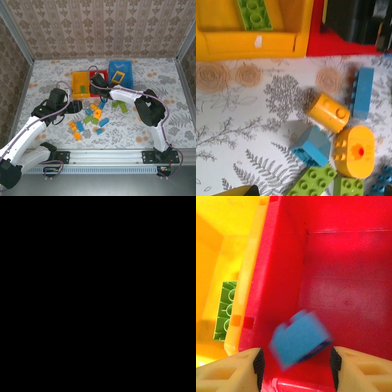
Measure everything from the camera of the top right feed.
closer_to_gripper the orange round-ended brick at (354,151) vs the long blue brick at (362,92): The orange round-ended brick.
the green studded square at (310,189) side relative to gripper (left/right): Left.
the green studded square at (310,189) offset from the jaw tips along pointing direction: 11cm.
